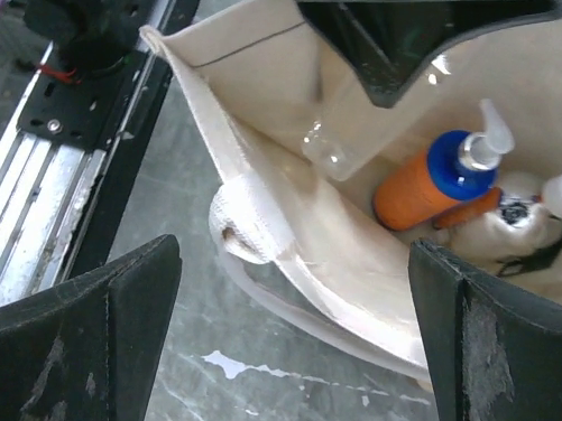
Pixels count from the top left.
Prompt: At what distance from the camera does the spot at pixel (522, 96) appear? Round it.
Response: 0.30 metres

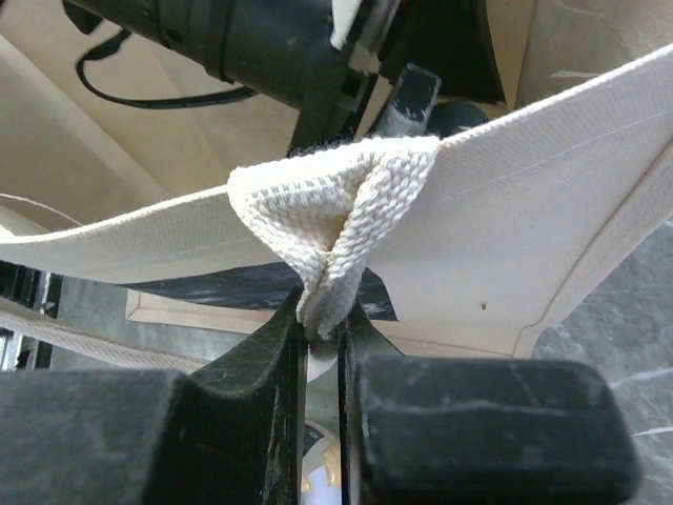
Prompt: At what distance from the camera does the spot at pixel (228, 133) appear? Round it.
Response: 0.32 metres

